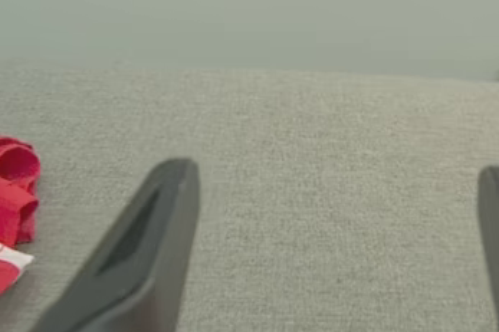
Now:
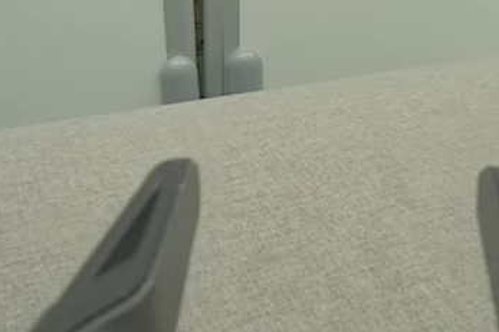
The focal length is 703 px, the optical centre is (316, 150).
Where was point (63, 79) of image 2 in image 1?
[427, 53]
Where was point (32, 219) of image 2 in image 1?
[489, 137]
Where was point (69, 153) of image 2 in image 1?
out of view
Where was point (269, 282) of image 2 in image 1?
out of view
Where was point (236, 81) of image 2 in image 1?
out of view
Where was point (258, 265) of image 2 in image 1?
out of view
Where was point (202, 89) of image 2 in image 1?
out of view
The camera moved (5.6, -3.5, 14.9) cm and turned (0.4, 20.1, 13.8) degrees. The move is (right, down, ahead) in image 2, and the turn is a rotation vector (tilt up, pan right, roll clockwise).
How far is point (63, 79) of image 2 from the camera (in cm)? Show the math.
Same point in image 1: (427, 53)
Lens distortion: small
Corrected for the turn = (427, 53) rotated by (-0.4, -20.1, -13.8) degrees = (154, 63)
Shift in x = 154 - 63 = 91 px
Pixels from centre = 154 - 316 = -162 px
Depth = (focal length * move right - pixels from centre * move ahead) / shift = (703 * 5.6 - (-162) * 14.9) / 91 = (3936.8 - (-2413.8)) / 91 = 6350.6 / 91 = 69.8 cm
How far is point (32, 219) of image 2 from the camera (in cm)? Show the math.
Same point in image 1: (489, 137)
Lens distortion: small
Corrected for the turn = (489, 137) rotated by (-0.4, -20.1, -13.8) degrees = (234, 132)
Shift in x = 234 - 32 = 202 px
Pixels from centre = 234 - 316 = -82 px
Depth = (focal length * move right - pixels from centre * move ahead) / shift = (703 * 5.6 - (-82) * 14.9) / 202 = (3936.8 - (-1221.8)) / 202 = 5158.6 / 202 = 25.5 cm
